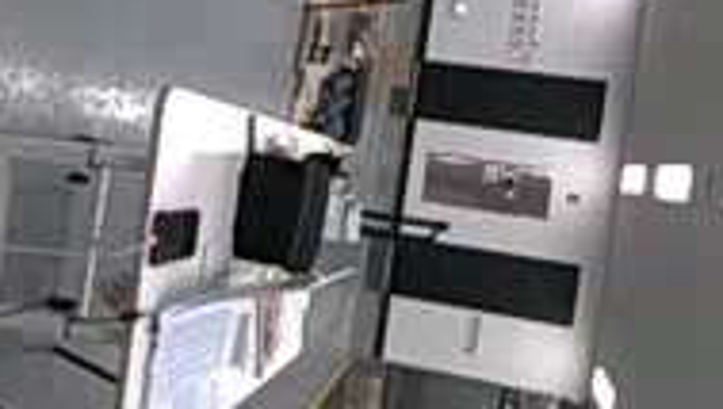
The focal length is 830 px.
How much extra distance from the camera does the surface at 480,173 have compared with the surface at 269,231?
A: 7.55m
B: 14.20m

A

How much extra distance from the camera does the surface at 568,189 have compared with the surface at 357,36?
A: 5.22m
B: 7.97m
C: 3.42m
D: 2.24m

C

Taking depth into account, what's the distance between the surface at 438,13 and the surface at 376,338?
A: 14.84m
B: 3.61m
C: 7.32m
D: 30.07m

B

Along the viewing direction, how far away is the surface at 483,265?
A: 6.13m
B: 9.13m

B

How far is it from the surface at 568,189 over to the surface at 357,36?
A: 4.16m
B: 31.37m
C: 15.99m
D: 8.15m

A

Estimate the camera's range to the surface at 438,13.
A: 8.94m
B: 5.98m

A

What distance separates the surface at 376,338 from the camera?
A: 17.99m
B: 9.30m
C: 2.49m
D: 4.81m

B

